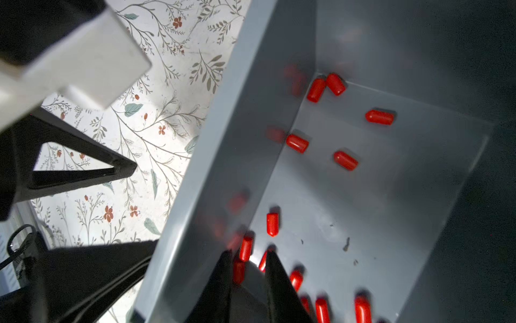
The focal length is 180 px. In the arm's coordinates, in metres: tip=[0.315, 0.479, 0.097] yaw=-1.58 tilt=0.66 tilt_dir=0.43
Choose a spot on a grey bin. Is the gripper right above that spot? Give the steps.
Grey bin: at (423, 58)
Where the gripper would land: (275, 230)
Gap right in the picture ≈ 0.097 m
Gap up in the picture ≈ 0.109 m
Picture right, in the arm's axes = (cos(yaw), sin(yaw)) = (cos(-1.58), sin(-1.58)) = (-0.009, -1.000)
Picture up, in the arm's axes = (-sin(yaw), cos(yaw)) = (1.000, -0.009)
Move = gap right × picture right + gap up × picture up = 0.097 × (-0.009, -1.000) + 0.109 × (1.000, -0.009) = (0.108, -0.098) m
Target = tip + move = (0.315, 0.479) + (0.108, -0.098) = (0.423, 0.381) m
Length of the move = √(0.108² + (-0.098)²) = 0.146 m
Lined up (within 0.02 m)? 0.146 ≥ 0.02, so no
